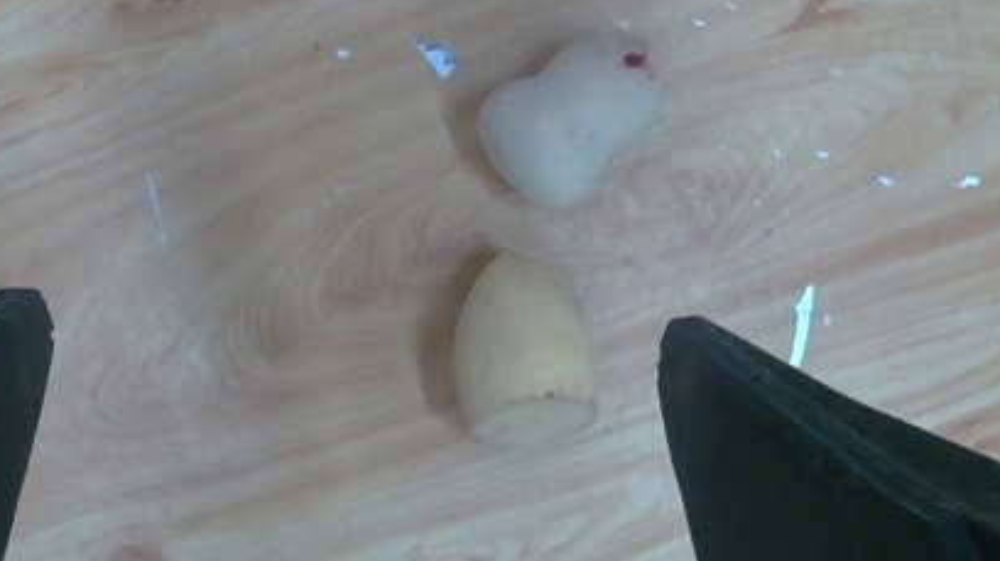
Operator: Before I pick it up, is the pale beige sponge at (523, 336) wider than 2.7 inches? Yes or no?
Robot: no
